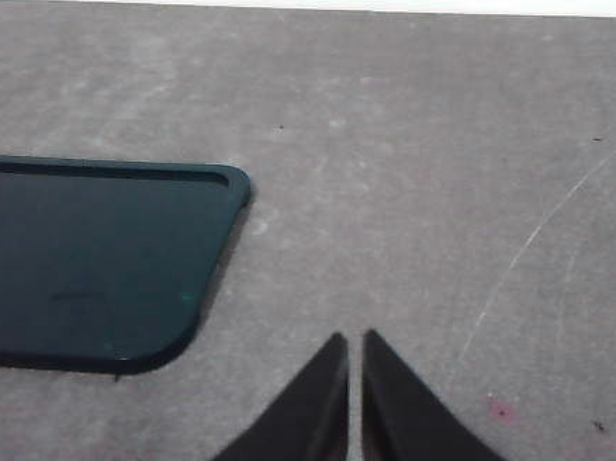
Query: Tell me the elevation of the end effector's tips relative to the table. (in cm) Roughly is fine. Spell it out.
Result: twelve centimetres
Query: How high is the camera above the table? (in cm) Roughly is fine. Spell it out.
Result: twenty-one centimetres
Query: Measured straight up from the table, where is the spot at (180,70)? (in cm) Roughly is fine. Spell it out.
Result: zero centimetres
